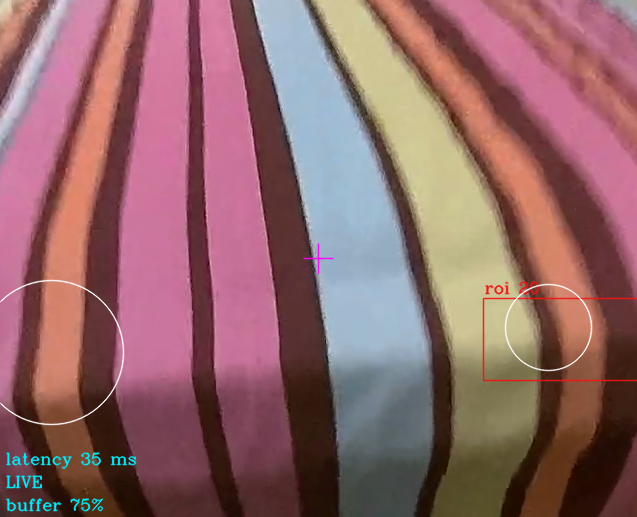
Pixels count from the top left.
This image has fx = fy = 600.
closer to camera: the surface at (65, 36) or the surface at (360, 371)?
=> the surface at (360, 371)
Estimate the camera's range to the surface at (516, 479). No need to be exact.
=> 20 cm
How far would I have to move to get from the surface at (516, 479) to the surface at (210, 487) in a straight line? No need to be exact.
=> 11 cm
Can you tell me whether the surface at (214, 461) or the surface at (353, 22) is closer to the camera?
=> the surface at (214, 461)
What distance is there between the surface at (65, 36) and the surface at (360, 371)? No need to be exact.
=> 34 cm
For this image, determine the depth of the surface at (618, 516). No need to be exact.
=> 22 cm
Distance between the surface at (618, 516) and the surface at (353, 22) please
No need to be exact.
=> 30 cm
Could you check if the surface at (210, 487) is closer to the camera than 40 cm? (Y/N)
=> Y
